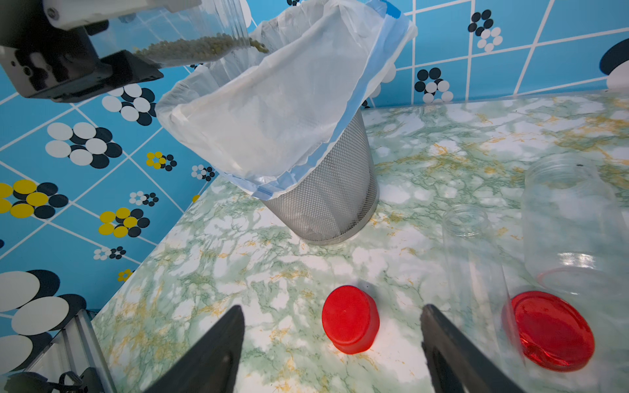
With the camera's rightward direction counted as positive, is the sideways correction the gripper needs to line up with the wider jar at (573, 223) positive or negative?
Positive
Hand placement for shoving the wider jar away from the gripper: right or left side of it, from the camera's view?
Left
